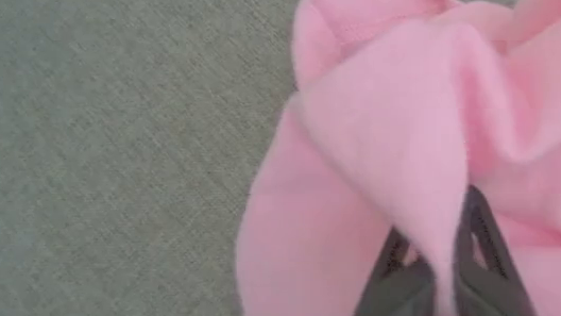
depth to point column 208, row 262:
17 centimeters
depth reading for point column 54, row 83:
20 centimeters
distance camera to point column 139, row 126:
19 centimeters
